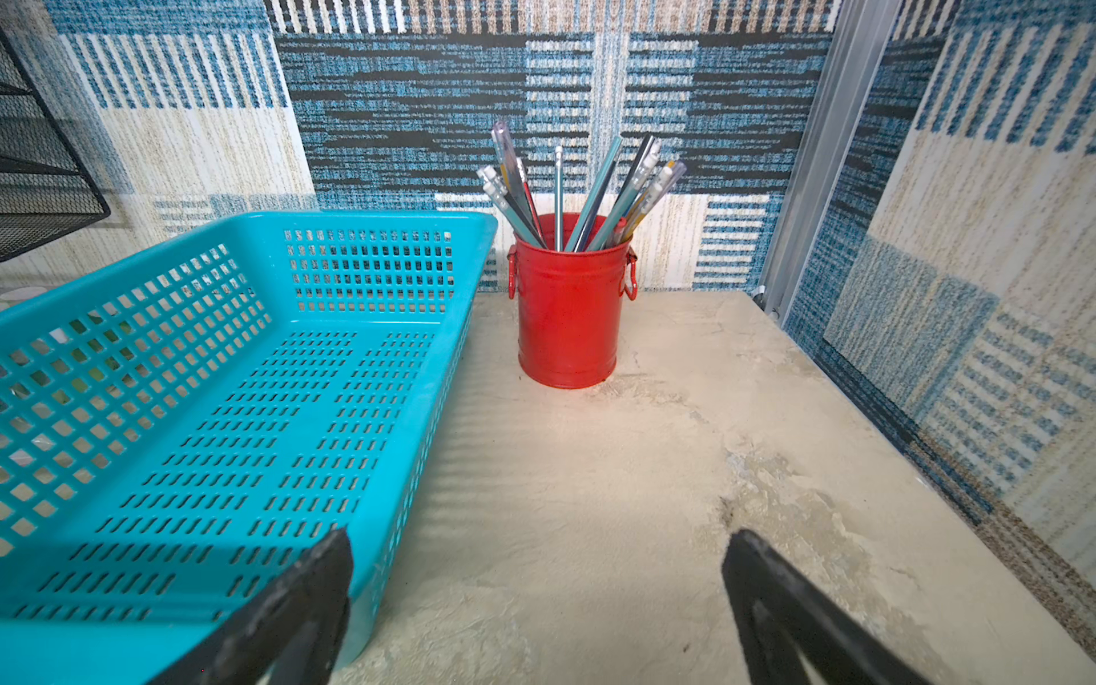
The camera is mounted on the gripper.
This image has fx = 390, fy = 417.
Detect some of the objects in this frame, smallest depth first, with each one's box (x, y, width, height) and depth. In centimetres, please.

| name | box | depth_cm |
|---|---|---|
| pencil | [483, 182, 63, 66] | 26.8 |
| red metal bucket | [507, 215, 130, 174] | 29.3 |
| blue plastic basket | [0, 212, 496, 471] | 29.7 |
| pencil | [566, 135, 56, 117] | 30.5 |

